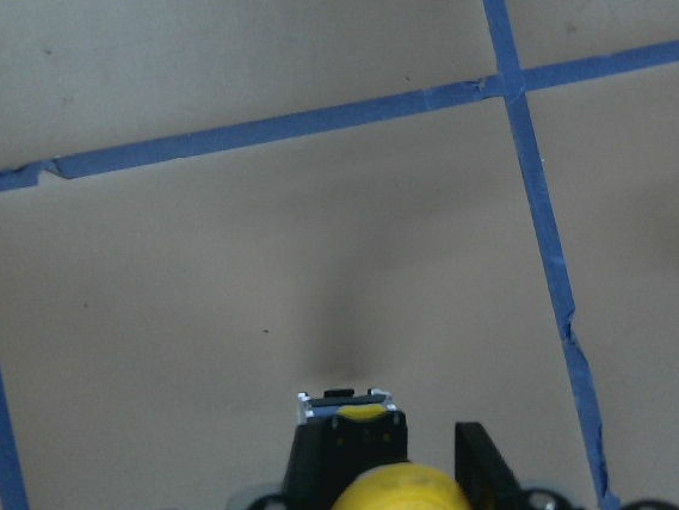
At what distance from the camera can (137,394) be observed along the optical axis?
229 mm

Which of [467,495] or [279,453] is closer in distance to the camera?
[467,495]

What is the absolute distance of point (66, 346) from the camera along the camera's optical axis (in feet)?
0.75

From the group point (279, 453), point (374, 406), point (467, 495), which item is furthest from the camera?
point (279, 453)

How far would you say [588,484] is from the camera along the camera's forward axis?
238 mm

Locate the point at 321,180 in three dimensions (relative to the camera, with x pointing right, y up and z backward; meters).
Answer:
(-0.008, 0.032, -0.238)

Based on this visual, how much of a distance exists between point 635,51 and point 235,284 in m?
0.21

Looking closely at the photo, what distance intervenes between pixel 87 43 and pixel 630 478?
11.82 inches

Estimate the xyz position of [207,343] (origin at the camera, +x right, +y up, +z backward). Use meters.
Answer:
(-0.055, -0.037, -0.232)

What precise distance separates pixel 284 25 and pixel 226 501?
20.3 cm

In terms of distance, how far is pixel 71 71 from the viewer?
0.23 meters

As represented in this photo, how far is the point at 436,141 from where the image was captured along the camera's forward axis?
241mm

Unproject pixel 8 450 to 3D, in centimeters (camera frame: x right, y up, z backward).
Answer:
(-13.4, -7.9, -22.6)

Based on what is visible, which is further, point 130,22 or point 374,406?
point 130,22

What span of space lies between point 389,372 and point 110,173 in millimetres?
144

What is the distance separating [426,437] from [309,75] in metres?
0.16

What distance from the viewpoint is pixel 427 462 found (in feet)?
0.77

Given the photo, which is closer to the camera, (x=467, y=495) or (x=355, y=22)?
(x=467, y=495)

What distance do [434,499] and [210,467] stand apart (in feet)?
0.44

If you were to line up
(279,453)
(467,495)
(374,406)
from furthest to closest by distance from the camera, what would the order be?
(279,453), (374,406), (467,495)

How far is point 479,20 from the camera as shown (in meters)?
0.24

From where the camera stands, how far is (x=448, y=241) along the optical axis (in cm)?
23.9

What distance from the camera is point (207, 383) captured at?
0.23m
